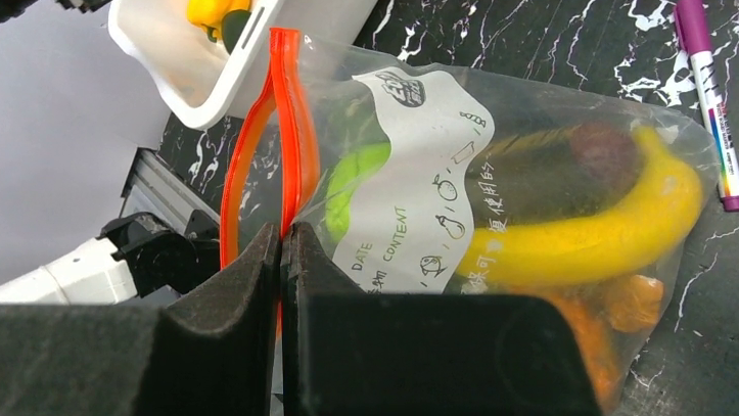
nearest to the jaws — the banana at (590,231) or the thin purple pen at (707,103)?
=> the banana
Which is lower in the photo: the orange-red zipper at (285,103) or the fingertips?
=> the fingertips
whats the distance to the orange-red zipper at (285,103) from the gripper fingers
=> around 4.3 centimetres
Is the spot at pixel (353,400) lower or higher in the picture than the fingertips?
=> lower
